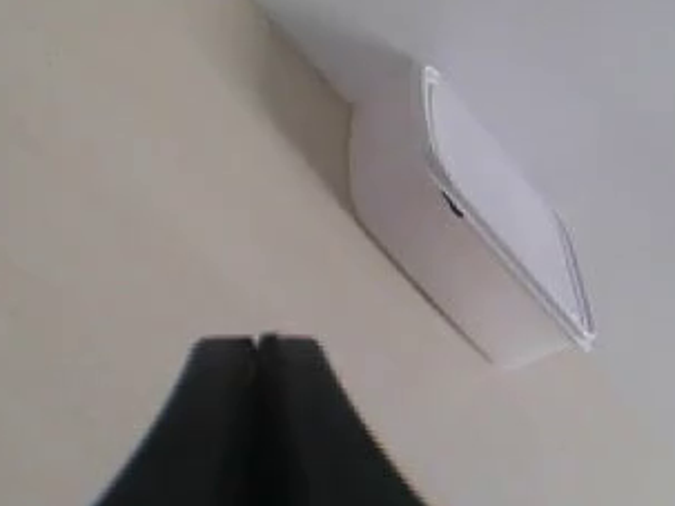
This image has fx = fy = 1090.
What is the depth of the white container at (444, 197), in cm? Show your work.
Actual size ≈ 19.8 cm
Edges: (363, 103), (565, 346)
Apparent size = sqrt((565 - 363)^2 + (346 - 103)^2) = 316 px
Depth = focal length * actual size / apparent size = 1090 * 19.8 / 316 = 68.3 cm
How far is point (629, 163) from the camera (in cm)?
76.1
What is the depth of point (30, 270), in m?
0.391
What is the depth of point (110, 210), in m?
0.451
